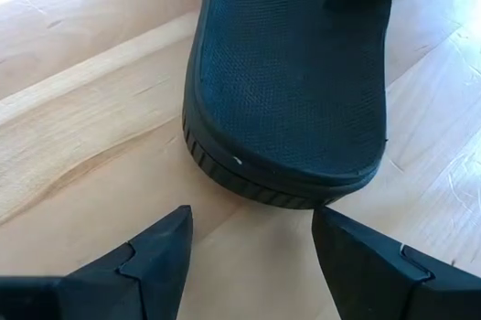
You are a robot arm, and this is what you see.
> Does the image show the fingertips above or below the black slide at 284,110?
below
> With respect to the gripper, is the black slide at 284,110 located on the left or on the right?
right
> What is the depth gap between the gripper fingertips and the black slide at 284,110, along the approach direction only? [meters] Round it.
0.01
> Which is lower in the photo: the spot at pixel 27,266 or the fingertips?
the spot at pixel 27,266
